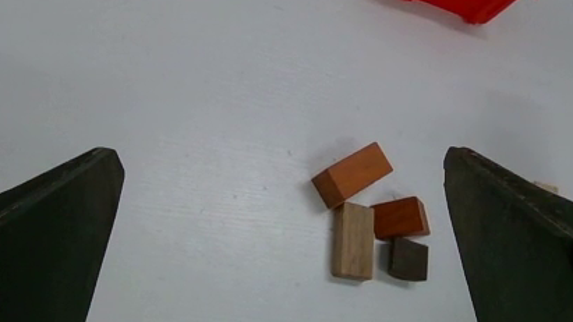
If a plan requires the small dark brown block at (406, 254) to be right of the gripper in the camera view, is that requirement met?
Answer:
Yes.
If the goal is to get the small dark brown block at (406, 254) nearer the photo's vertical midline, should I tap its left or right side?
Answer:
Right.
Suppose the photo is turned upside down. Does the small dark brown block at (406, 254) end up nearer the bottom than the orange-brown block at (350, 174)?
Answer:
No.
